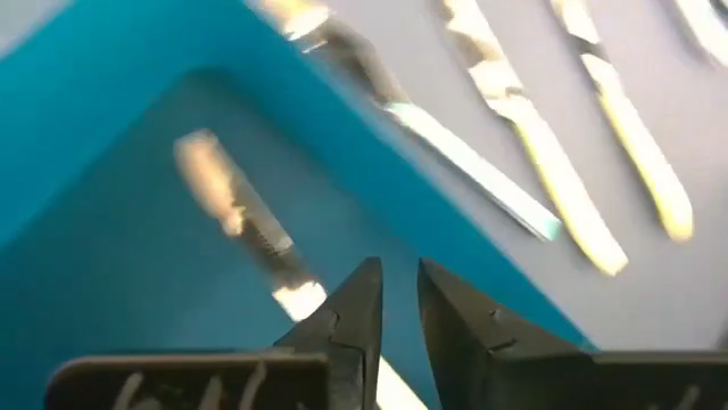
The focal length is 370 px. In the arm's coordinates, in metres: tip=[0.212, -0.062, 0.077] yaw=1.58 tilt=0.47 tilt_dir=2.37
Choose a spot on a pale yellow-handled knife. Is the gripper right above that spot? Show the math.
Pale yellow-handled knife: at (663, 183)
Where the gripper would land: (335, 244)
Error right in the image ≈ 0.221 m
Error up in the image ≈ 0.032 m
Image right, in the arm's axes = (cos(yaw), sin(yaw)) = (cos(1.58), sin(1.58)) = (-0.009, 1.000)
Image up, in the arm's axes = (-sin(yaw), cos(yaw)) = (-1.000, -0.009)
Move = error right × image right + error up × image up = 0.221 × (-0.009, 1.000) + 0.032 × (-1.000, -0.009) = (-0.034, 0.221) m
Goal = tip + move = (0.212, -0.062) + (-0.034, 0.221) = (0.178, 0.159) m
Length of the move = √((-0.034)² + 0.221²) = 0.224 m
Lined up (within 0.02 m)? 0.224 ≥ 0.02, so no
